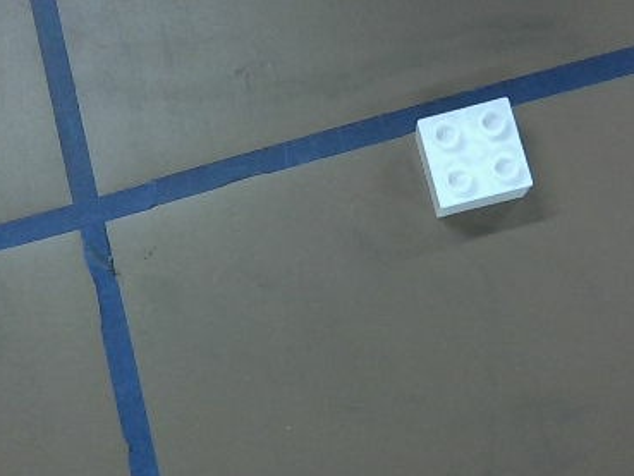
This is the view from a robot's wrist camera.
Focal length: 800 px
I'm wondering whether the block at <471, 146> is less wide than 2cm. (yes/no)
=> No.
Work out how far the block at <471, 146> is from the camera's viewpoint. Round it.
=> 27cm.
